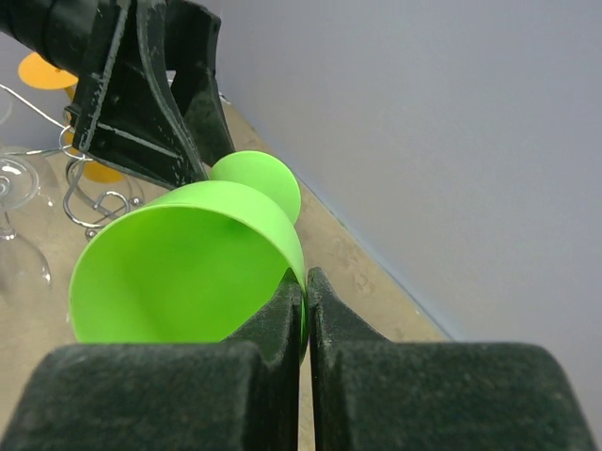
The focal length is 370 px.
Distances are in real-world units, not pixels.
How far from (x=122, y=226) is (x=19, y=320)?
0.596 meters

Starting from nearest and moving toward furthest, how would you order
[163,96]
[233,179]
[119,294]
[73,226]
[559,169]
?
[119,294], [163,96], [233,179], [559,169], [73,226]

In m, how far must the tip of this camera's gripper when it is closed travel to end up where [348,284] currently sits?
0.618

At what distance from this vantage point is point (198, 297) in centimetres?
17.9

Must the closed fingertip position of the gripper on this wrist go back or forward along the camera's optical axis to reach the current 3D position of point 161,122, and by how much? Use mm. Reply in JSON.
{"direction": "forward", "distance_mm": 74}

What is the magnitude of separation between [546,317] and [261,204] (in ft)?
2.035

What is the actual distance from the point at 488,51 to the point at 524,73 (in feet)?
0.182

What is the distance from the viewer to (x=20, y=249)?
0.625m

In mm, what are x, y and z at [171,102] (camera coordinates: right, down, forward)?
(-82, -77, 222)

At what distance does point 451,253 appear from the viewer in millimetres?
672

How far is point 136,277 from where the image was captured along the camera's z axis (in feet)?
0.506

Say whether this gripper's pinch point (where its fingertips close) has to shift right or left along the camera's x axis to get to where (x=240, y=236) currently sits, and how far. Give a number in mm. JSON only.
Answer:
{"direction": "left", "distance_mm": 34}

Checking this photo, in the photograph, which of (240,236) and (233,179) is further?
(233,179)

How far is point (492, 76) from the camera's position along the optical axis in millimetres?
494

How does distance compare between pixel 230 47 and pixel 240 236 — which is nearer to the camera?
pixel 240 236

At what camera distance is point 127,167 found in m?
0.234

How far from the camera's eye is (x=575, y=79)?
1.416 ft

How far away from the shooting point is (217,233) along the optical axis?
7.36 inches

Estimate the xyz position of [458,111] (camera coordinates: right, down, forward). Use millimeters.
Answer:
(225, -178, 547)

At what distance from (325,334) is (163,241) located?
11.0cm

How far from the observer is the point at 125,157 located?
236 millimetres

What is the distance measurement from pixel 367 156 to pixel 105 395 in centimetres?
71.3

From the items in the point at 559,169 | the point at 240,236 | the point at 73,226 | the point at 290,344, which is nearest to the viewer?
the point at 290,344

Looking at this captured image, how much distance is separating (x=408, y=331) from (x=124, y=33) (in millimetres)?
686

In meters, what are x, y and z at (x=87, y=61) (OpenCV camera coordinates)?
(-0.126, -0.097, 0.208)

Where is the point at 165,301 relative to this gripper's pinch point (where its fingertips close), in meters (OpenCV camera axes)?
(-0.064, 0.016, 0.018)

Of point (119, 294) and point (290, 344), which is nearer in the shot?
point (290, 344)
